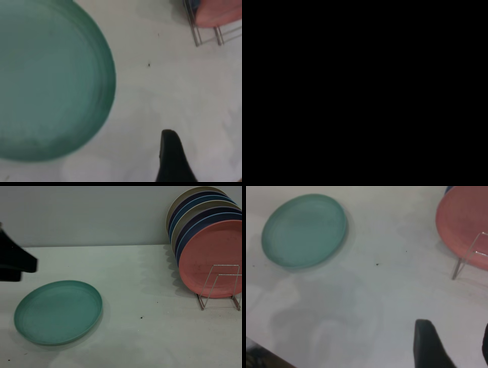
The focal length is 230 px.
Query: Say the depth of the green plate located at <49, 76>.
Result: The camera is 0.281 m from the green plate located at <49, 76>.
Query: How far off is the spot at <70, 99> from whoever took this picture?
Result: Somewhere near 0.292 m.
Query: depth check: the spot at <216, 173> beyond the spot at <73, 145>? (Y/N)
Result: Y.
Query: How far is the spot at <71, 123> from me, looking through this camera?
Result: I'd say 0.287 m.
Query: Is the spot at <78, 48> farther from the camera than the spot at <157, 134>, or is it the other way around?
Result: The spot at <157, 134>, I'd say.
Query: The spot at <55, 118> is how far from the camera?
Result: It's roughly 0.278 m from the lens.
